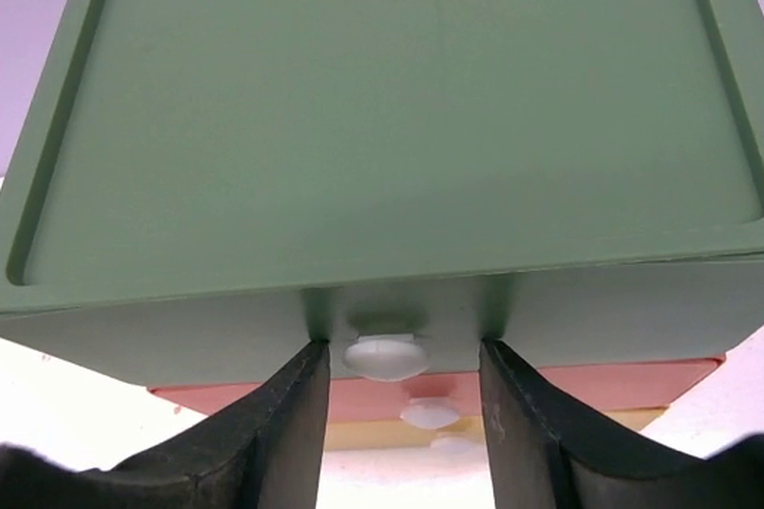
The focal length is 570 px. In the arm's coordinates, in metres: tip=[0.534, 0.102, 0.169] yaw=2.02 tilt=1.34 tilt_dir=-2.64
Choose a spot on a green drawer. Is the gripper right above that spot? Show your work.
Green drawer: pixel (451, 130)
Where the gripper would land: (401, 358)
Error right in the picture ≈ 0.020 m
Error up in the picture ≈ 0.037 m
Picture right, in the arm's axes = (cos(yaw), sin(yaw)) = (cos(2.02), sin(2.02)) = (-0.434, 0.901)
Picture up, in the arm's axes = (-sin(yaw), cos(yaw)) = (-0.901, -0.434)
Move = error right × picture right + error up × picture up = 0.020 × (-0.434, 0.901) + 0.037 × (-0.901, -0.434) = (-0.042, 0.002) m
Goal = tip + move = (0.534, 0.102) + (-0.042, 0.002) = (0.492, 0.104) m
Distance to move = √((-0.042)² + 0.002²) = 0.042 m
Lined up (within 0.02 m)? 0.042 ≥ 0.02, so no
